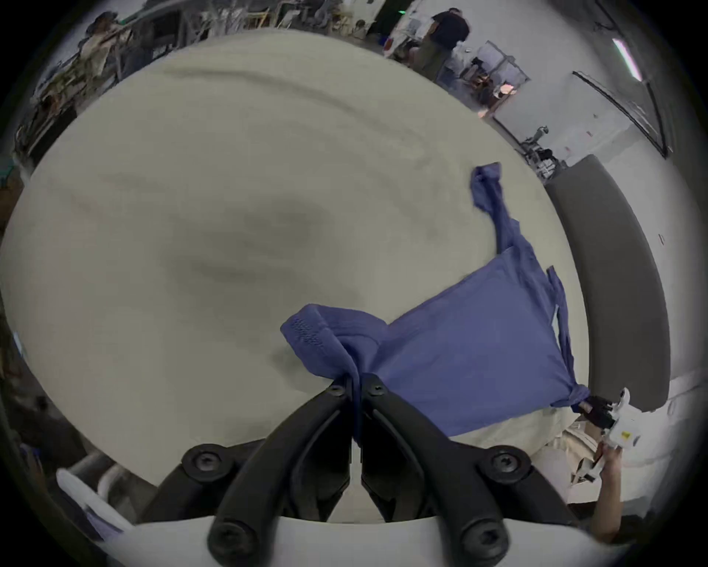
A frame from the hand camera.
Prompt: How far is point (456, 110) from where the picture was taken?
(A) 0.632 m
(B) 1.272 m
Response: A

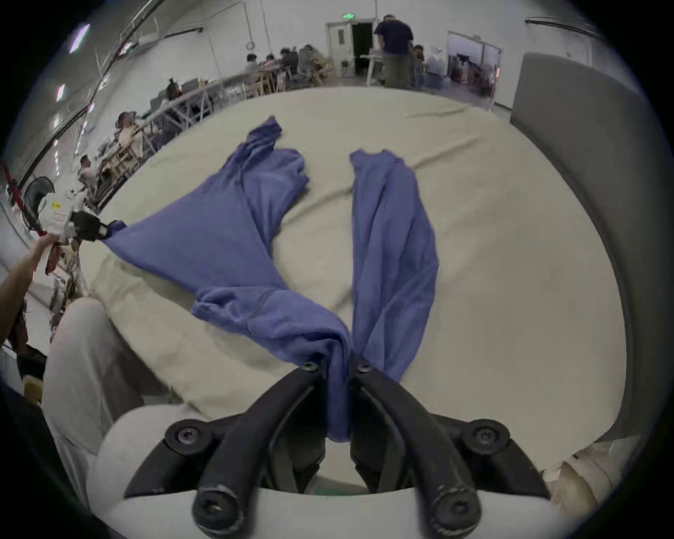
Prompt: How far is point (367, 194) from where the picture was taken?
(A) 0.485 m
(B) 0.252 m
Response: B

